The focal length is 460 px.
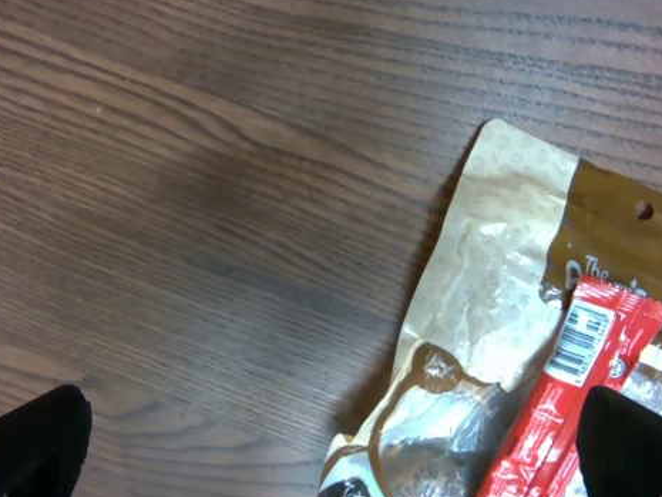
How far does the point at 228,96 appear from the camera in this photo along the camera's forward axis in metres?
0.202

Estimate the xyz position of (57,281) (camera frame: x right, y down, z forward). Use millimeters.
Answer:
(-140, 17, 234)

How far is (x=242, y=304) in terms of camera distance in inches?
8.98

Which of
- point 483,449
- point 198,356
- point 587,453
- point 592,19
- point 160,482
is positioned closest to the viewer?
point 587,453

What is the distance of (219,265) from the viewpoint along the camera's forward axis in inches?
8.81

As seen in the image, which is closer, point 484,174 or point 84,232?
point 484,174

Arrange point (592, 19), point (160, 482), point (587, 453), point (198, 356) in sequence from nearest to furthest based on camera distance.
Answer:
point (587, 453) < point (592, 19) < point (198, 356) < point (160, 482)

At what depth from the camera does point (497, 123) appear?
19.5 cm

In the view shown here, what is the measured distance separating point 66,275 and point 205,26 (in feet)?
0.460

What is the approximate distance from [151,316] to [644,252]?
22.9 centimetres

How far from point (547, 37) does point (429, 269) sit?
0.349 feet

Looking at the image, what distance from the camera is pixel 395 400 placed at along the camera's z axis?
215mm

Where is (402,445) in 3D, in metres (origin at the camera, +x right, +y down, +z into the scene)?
(0.034, 0.094, 0.220)

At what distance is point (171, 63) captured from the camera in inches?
7.88

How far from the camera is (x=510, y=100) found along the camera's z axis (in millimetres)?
193

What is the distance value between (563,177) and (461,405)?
0.357 ft

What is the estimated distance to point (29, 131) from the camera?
21.4 centimetres

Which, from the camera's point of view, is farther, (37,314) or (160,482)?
(160,482)

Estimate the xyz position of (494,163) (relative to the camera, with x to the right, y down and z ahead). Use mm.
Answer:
(70, -36, 197)

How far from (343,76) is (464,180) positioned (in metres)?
0.068

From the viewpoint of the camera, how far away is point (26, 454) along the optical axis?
0.074 metres

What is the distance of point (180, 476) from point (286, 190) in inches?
6.99
